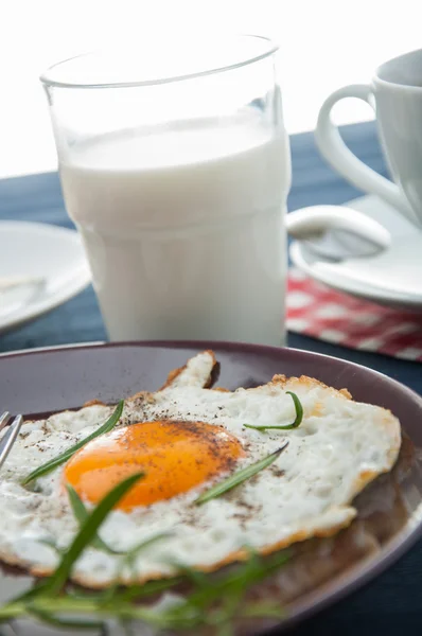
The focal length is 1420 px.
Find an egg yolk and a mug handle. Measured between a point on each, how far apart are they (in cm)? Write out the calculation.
Egg yolk: pixel (153, 458), depth ~ 37.0 cm
Mug handle: pixel (348, 157), depth ~ 52.1 cm
Offset across the image ~ 11.6 cm
Depth offset = 52.1 - 37.0 = 15.1 cm
Total distance = sqrt(offset across the image**2 + depth offset**2) = sqrt(11.6**2 + 15.1**2) = 19.0 cm
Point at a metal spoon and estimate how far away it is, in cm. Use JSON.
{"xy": [337, 232], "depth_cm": 50.2}
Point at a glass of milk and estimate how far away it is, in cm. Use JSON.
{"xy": [177, 186], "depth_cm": 45.5}
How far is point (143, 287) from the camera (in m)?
0.473
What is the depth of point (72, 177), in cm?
46.8
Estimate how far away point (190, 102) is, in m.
0.450
